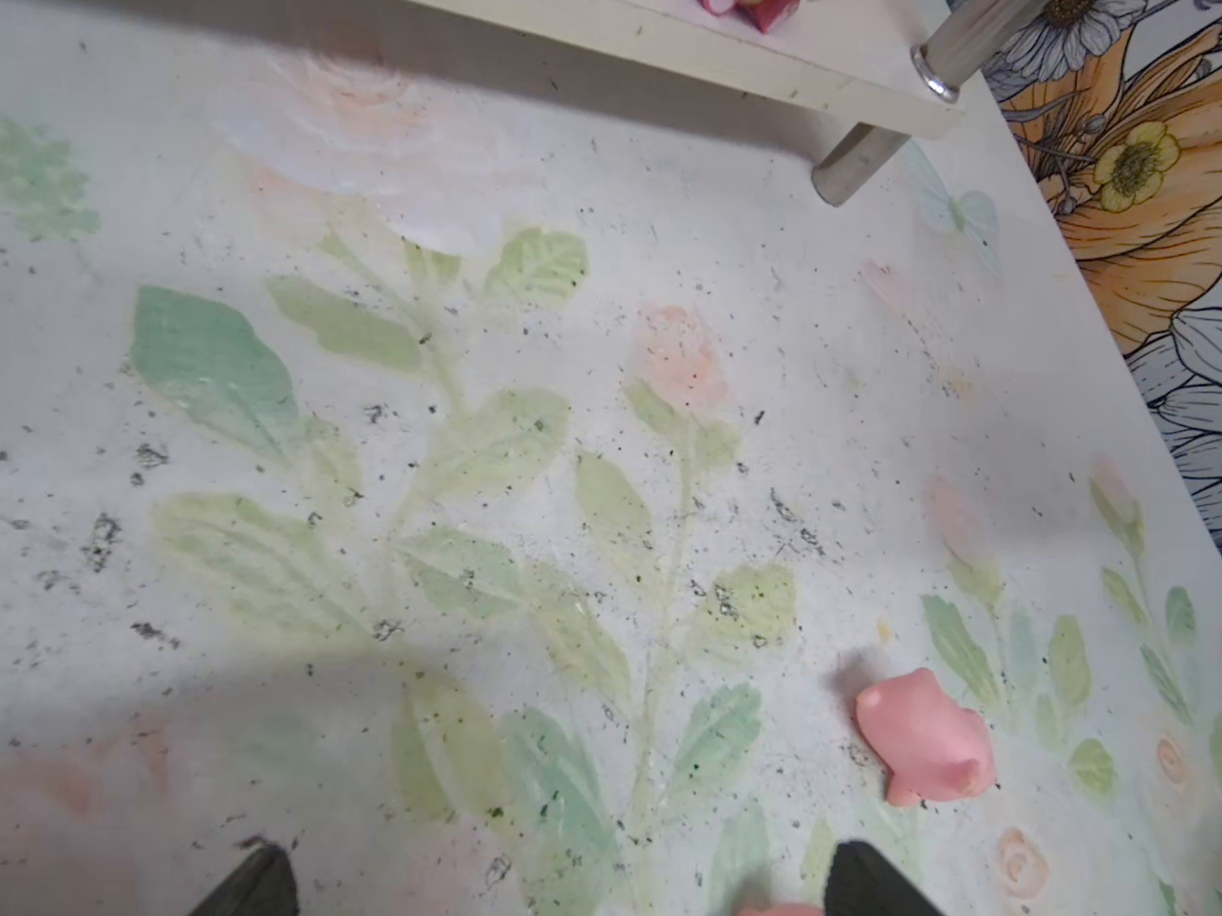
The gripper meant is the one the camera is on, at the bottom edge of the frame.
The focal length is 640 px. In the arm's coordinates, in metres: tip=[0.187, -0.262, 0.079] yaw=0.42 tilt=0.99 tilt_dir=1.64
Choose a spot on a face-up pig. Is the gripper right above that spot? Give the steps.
Face-up pig: at (928, 738)
Spot straight below the gripper: (424, 874)
Error right in the image ≈ 0.157 m
Error up in the image ≈ 0.034 m
Image right, in the arm's axes = (cos(yaw), sin(yaw)) = (cos(0.42), sin(0.42)) = (0.913, 0.408)
Image up, in the arm's axes = (-sin(yaw), cos(yaw)) = (-0.408, 0.913)
Move = error right · image right + error up · image up = 0.157 · (0.913, 0.408) + 0.034 · (-0.408, 0.913) = (0.129, 0.095) m
New position = tip + move = (0.187, -0.262) + (0.129, 0.095) = (0.316, -0.167) m
Length of the move = √(0.129² + 0.095²) = 0.160 m
Lined up (within 0.02 m)? 0.160 ≥ 0.02, so no
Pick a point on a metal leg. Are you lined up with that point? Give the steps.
Metal leg: at (972, 41)
Spot straight below the gripper: (424, 874)
Error right in the image ≈ 0.191 m
Error up in the image ≈ 0.305 m
Image right, in the arm's axes = (cos(yaw), sin(yaw)) = (cos(0.42), sin(0.42)) = (0.913, 0.408)
Image up, in the arm's axes = (-sin(yaw), cos(yaw)) = (-0.408, 0.913)
Move = error right · image right + error up · image up = 0.191 · (0.913, 0.408) + 0.305 · (-0.408, 0.913) = (0.050, 0.356) m
New position = tip + move = (0.187, -0.262) + (0.050, 0.356) = (0.237, 0.094) m
Length of the move = √(0.050² + 0.356²) = 0.359 m
Lined up (within 0.02 m)? 0.359 ≥ 0.02, so no
